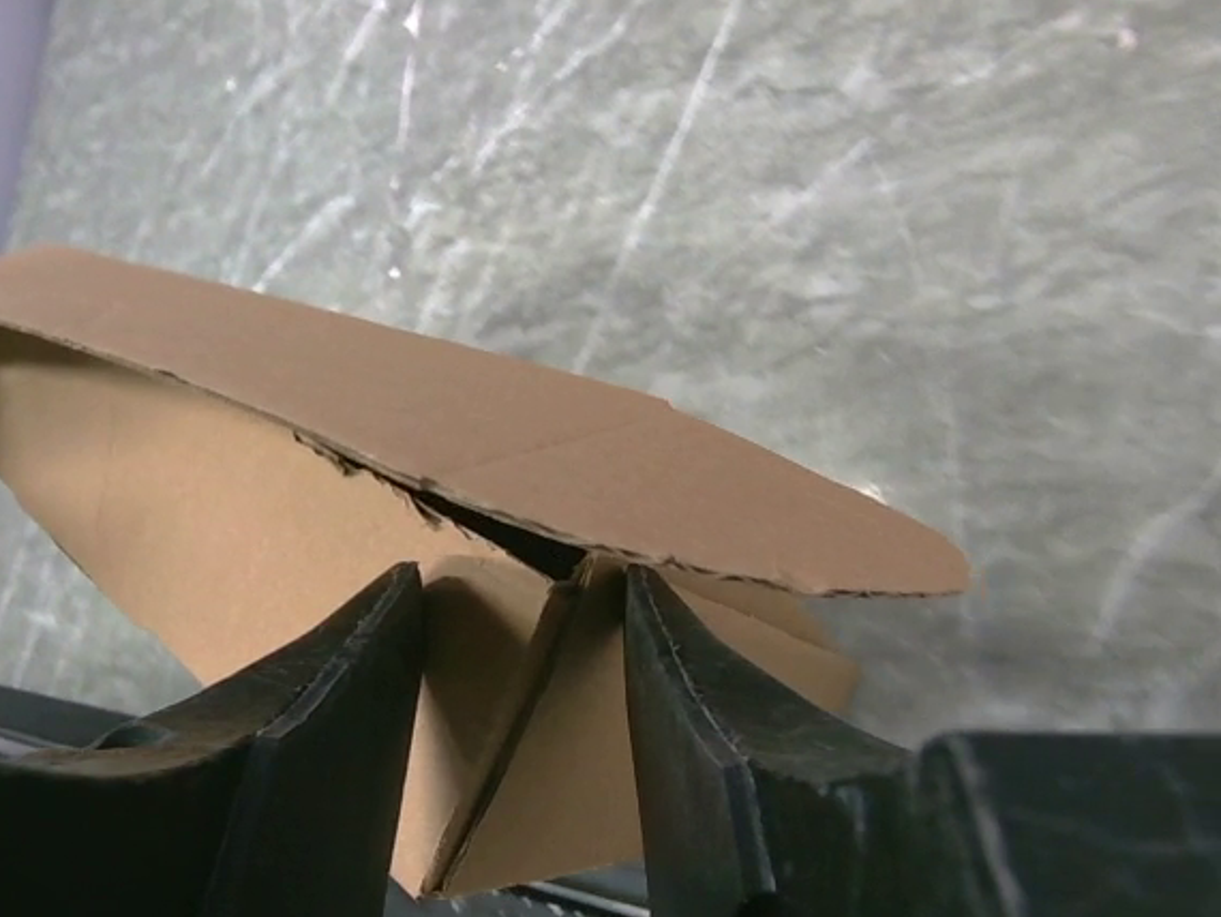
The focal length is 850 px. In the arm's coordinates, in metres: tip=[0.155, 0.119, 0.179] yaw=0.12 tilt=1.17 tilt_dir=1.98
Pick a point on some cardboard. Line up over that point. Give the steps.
Cardboard: pixel (228, 451)
Spot straight below the gripper: (521, 588)
Offset right in the picture ≈ -0.086 m
Offset up in the picture ≈ 0.037 m
Picture right, in the arm's axes = (cos(yaw), sin(yaw)) = (cos(0.12), sin(0.12)) = (0.993, 0.120)
Picture up, in the arm's axes = (-sin(yaw), cos(yaw)) = (-0.120, 0.993)
Move = offset right * picture right + offset up * picture up = -0.086 * (0.993, 0.120) + 0.037 * (-0.120, 0.993) = (-0.090, 0.026) m
Target = tip + move = (0.155, 0.119) + (-0.090, 0.026) = (0.065, 0.145) m
Distance to move = sqrt((-0.090)^2 + 0.026^2) = 0.094 m
Already lined up (within 0.02 m)? 0.094 >= 0.02, so no
